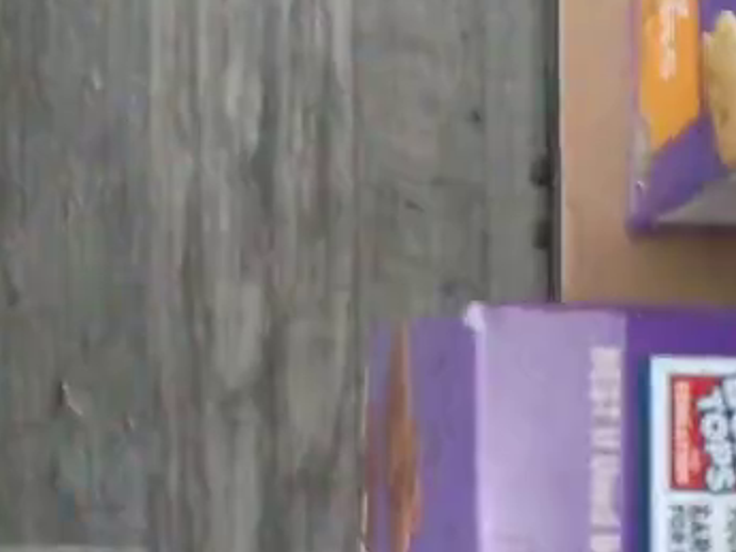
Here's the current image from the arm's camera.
The estimated depth of pixel (432, 218) from the camera is 18 inches.
Taking depth into account, pixel (423, 265) and pixel (216, 231) are 3 inches apart.
In camera coordinates, pixel (295, 521) has a depth of 18 inches.
